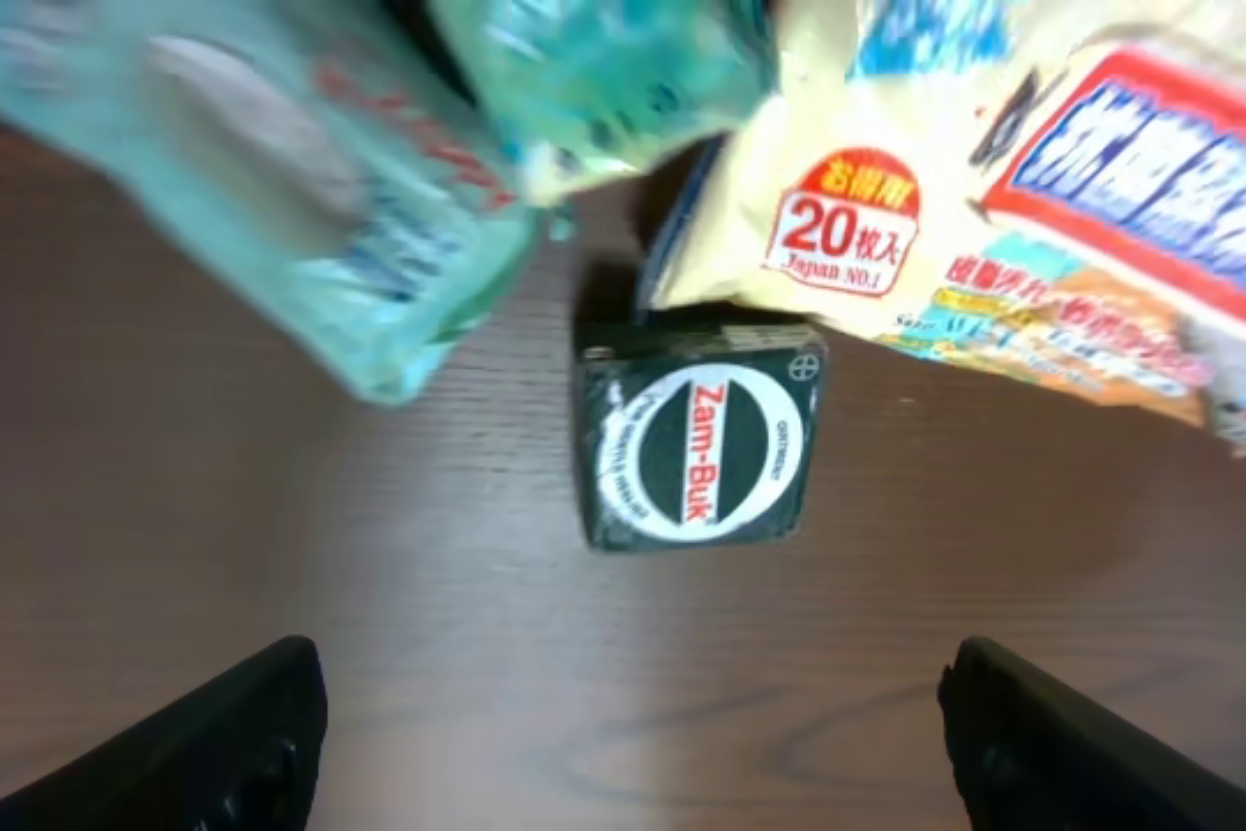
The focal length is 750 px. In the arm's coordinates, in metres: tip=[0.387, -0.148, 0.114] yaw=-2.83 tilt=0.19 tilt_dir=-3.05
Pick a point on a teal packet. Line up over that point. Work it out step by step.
Teal packet: at (324, 185)
Where the gripper would land: (541, 327)
Error right in the image ≈ -0.043 m
Error up in the image ≈ 0.044 m
Image right, in the arm's axes = (cos(yaw), sin(yaw)) = (cos(-2.83), sin(-2.83)) = (-0.952, -0.307)
Image up, in the arm's axes = (-sin(yaw), cos(yaw)) = (0.307, -0.952)
Move = error right · image right + error up · image up = -0.043 · (-0.952, -0.307) + 0.044 · (0.307, -0.952) = (0.054, -0.029) m
Goal = tip + move = (0.387, -0.148) + (0.054, -0.029) = (0.441, -0.177) m
Distance to move = √(0.054² + (-0.029)²) = 0.061 m
Lined up to begin with (within 0.02 m)? 0.061 ≥ 0.02, so no
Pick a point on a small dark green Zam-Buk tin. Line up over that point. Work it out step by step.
Small dark green Zam-Buk tin: at (697, 444)
Where the gripper would land: (541, 327)
Error right in the image ≈ 0.037 m
Error up in the image ≈ -0.026 m
Image right, in the arm's axes = (cos(yaw), sin(yaw)) = (cos(-2.83), sin(-2.83)) = (-0.952, -0.307)
Image up, in the arm's axes = (-sin(yaw), cos(yaw)) = (0.307, -0.952)
Move = error right · image right + error up · image up = 0.037 · (-0.952, -0.307) + (-0.026) · (0.307, -0.952) = (-0.043, 0.013) m
Goal = tip + move = (0.387, -0.148) + (-0.043, 0.013) = (0.344, -0.135) m
Distance to move = √((-0.043)² + 0.013²) = 0.045 m
Lined up to begin with (within 0.02 m)? 0.045 ≥ 0.02, so no
